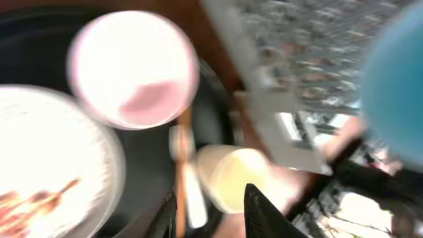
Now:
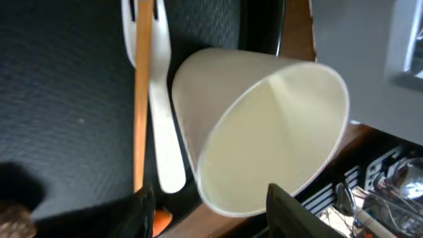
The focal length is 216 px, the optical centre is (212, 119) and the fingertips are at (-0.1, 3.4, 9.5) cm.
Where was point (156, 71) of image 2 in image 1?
[189, 160]
